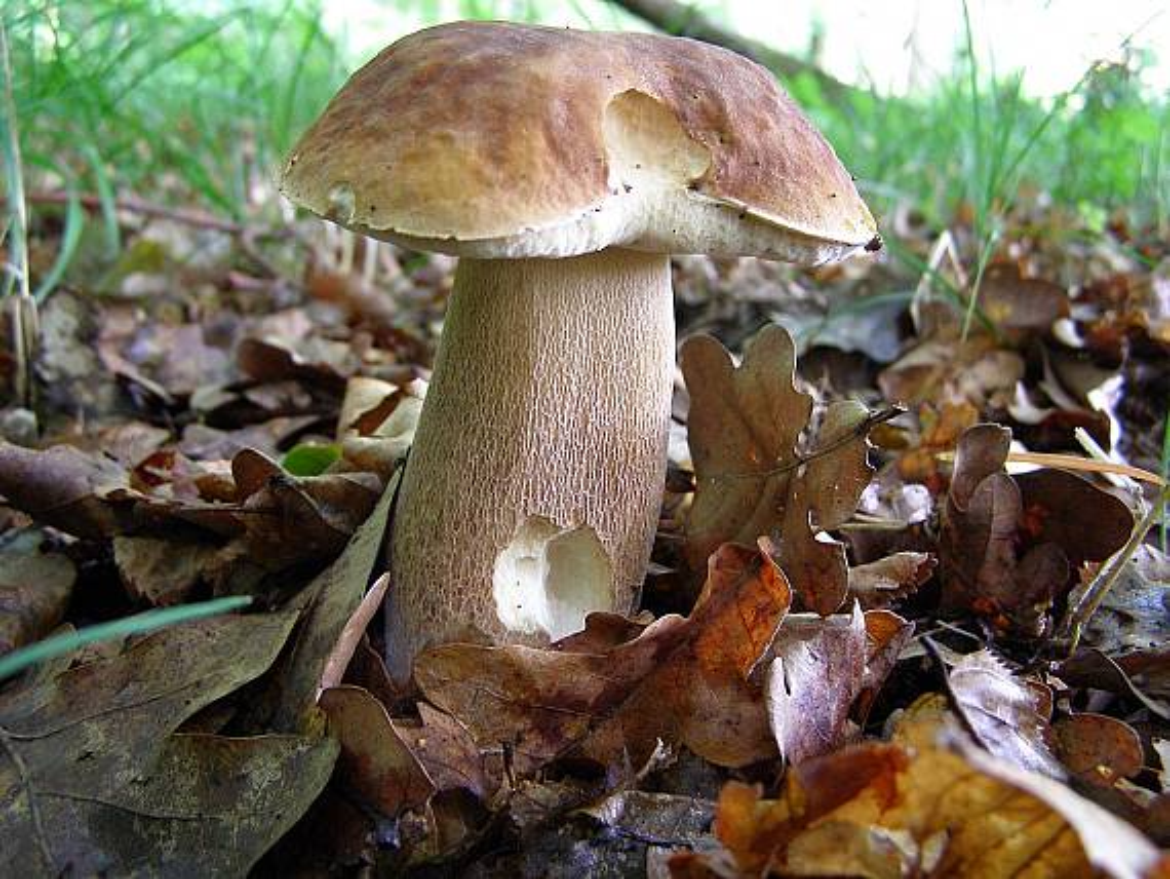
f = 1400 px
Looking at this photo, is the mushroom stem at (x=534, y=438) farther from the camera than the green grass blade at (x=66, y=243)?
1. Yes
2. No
2. No
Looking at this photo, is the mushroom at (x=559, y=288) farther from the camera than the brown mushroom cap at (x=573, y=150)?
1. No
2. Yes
2. Yes
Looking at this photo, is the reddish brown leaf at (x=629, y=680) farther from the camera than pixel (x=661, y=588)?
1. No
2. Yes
1. No
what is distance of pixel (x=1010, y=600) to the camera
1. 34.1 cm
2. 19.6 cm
1. 34.1 cm
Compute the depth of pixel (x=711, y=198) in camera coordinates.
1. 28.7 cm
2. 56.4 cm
1. 28.7 cm
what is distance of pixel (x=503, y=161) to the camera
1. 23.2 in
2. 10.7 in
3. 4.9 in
2. 10.7 in
